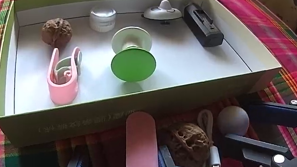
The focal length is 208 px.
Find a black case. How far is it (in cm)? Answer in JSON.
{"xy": [203, 29], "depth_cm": 20.5}
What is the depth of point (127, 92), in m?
0.159
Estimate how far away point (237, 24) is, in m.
0.201
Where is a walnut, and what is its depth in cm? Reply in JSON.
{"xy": [57, 31], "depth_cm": 16.5}
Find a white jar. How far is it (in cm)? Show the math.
Location: (102, 19)
Opposite edges: (89, 19), (115, 20)
Size in pixels = √((115 − 89)² + (20 − 19)²) = 26 px
Physical size ≈ 2.6 cm
Distance from the camera = focal length × physical size / size in pixels = 208 × 2.6 / 26 = 20.8 cm
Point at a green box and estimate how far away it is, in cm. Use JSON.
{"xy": [87, 128], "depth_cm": 12.7}
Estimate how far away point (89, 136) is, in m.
0.136
